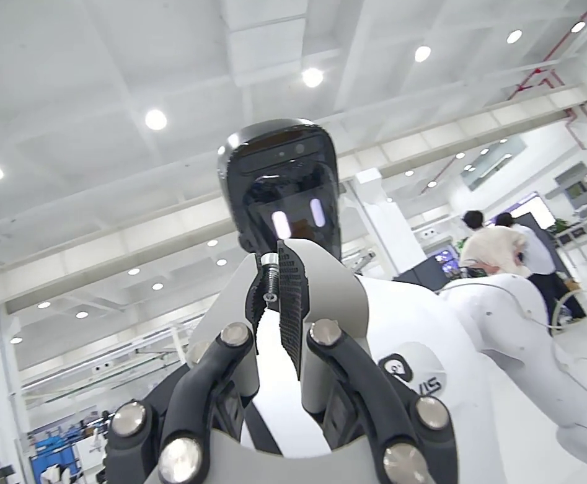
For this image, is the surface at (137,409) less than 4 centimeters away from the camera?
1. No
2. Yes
1

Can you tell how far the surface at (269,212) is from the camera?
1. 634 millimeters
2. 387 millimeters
2

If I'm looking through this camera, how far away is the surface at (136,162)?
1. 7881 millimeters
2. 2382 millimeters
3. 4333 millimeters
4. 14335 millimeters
3

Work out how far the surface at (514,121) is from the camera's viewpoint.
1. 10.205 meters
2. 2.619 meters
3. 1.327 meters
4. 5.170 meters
4

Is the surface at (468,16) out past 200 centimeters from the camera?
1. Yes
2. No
1

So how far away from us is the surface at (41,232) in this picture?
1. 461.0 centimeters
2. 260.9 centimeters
1

